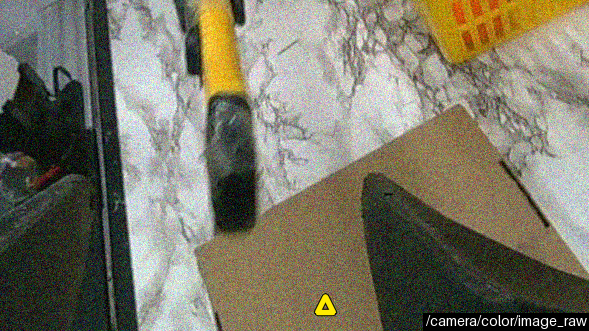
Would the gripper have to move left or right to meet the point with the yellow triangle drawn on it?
right

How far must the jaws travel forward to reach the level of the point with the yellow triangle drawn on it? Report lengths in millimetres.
84 millimetres

